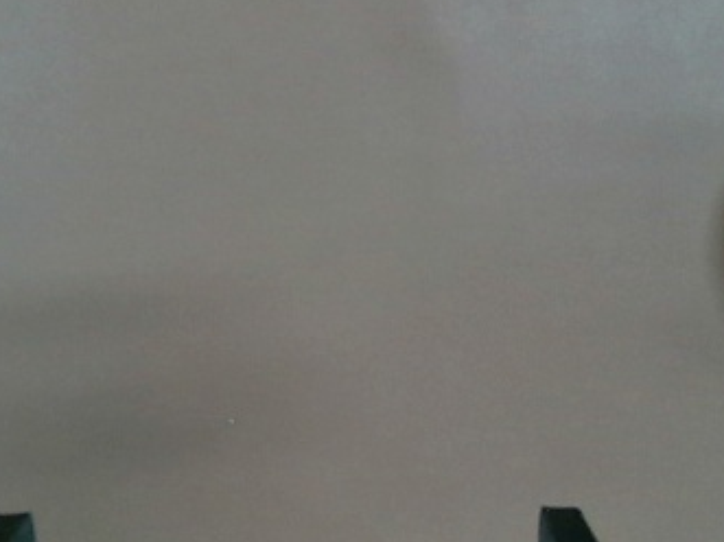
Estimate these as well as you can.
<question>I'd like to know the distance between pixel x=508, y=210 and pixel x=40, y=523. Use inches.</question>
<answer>approx 15.3 in</answer>
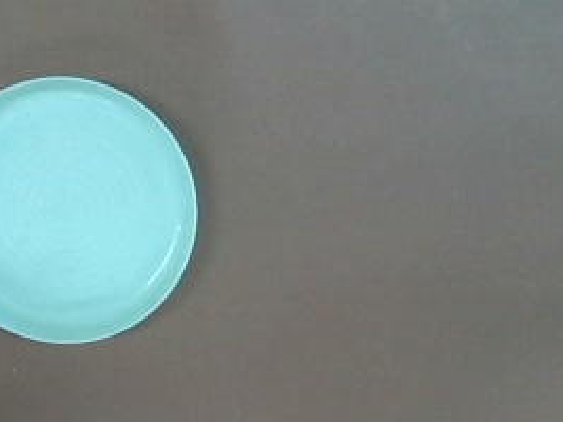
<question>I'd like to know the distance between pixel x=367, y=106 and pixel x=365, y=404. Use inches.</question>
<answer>approx 8.4 in</answer>
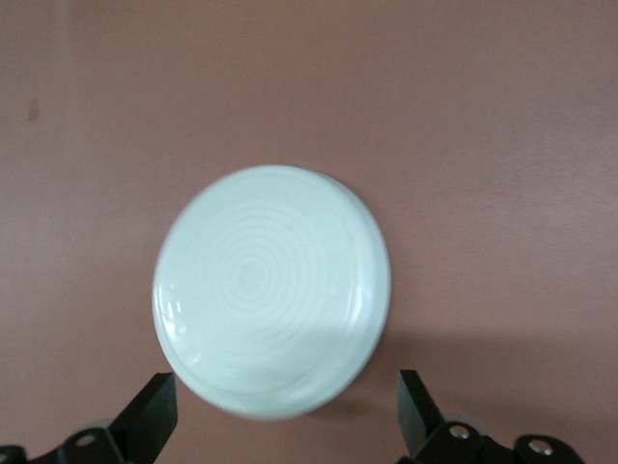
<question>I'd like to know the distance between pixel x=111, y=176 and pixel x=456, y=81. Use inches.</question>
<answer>approx 13.6 in</answer>
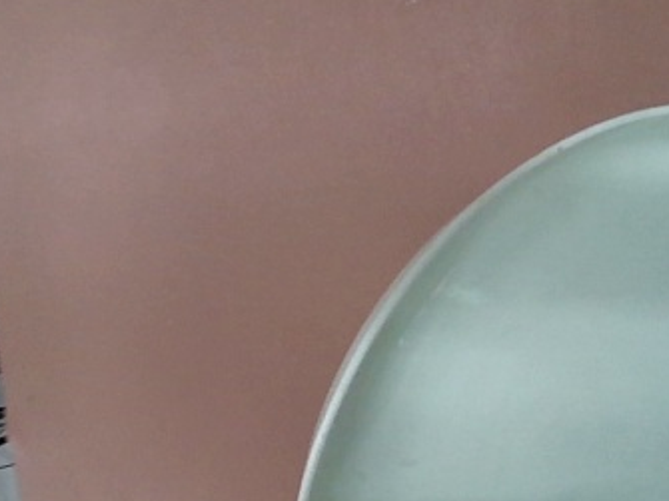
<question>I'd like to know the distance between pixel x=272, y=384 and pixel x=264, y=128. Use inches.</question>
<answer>approx 6.6 in</answer>
